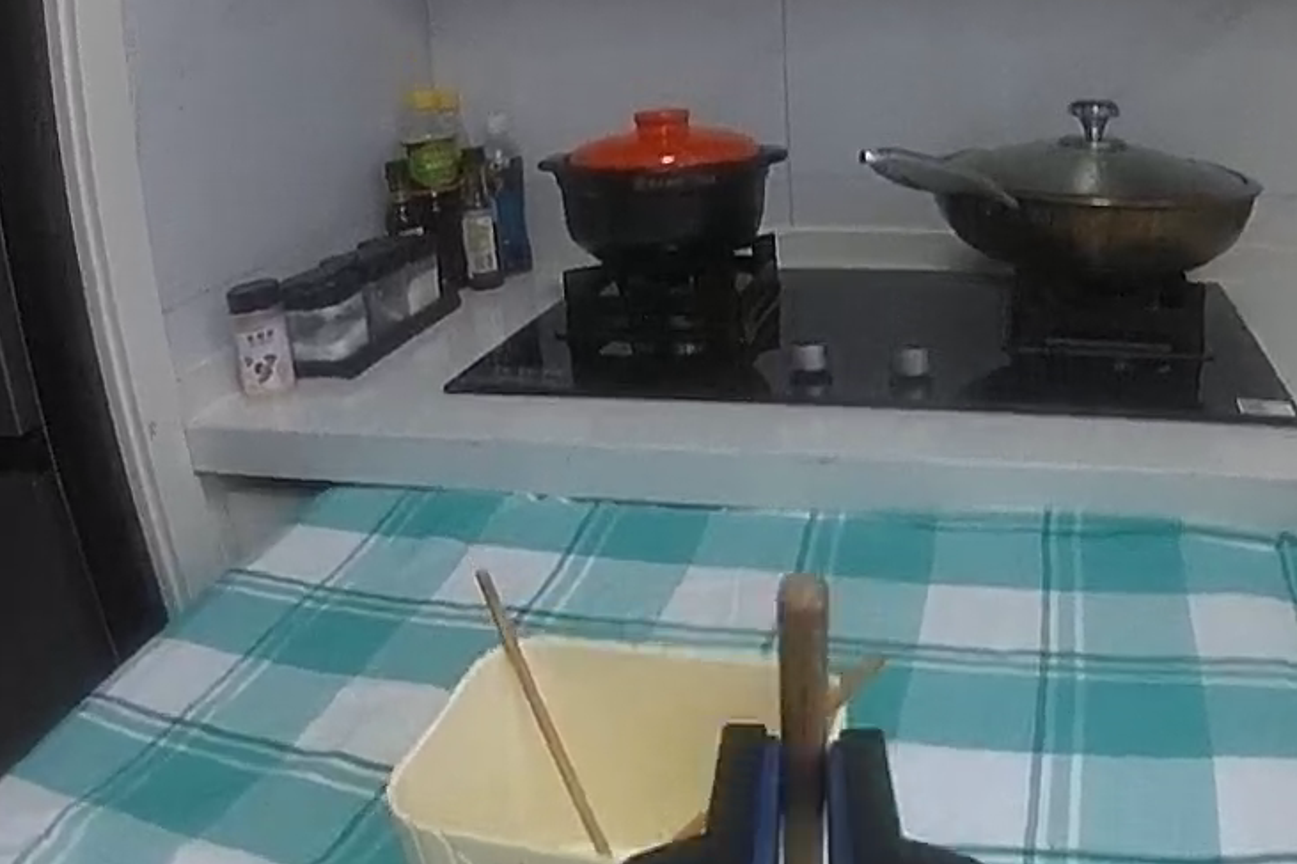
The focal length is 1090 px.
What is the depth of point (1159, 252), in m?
0.91
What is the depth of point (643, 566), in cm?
77.9
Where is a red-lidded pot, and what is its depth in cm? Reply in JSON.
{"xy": [671, 187], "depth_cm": 100.5}
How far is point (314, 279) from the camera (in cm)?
100.9
